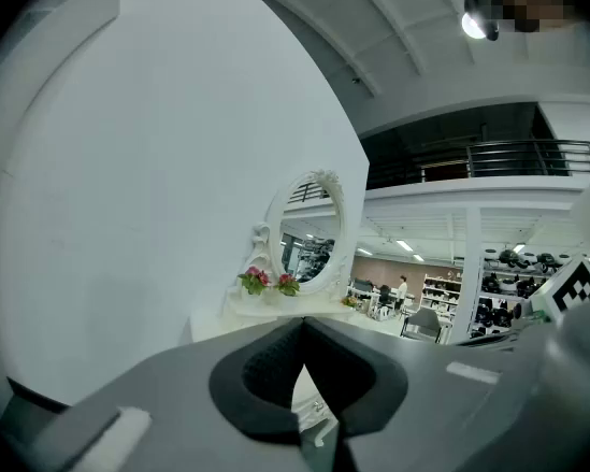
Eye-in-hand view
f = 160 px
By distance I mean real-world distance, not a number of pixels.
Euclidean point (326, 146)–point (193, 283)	995 millimetres
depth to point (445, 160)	2394 millimetres
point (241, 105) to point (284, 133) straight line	242 millimetres
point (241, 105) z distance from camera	588 millimetres
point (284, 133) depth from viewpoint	734 millimetres
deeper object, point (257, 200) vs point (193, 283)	Point (257, 200)
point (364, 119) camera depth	3694 millimetres
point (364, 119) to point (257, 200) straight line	4773 millimetres
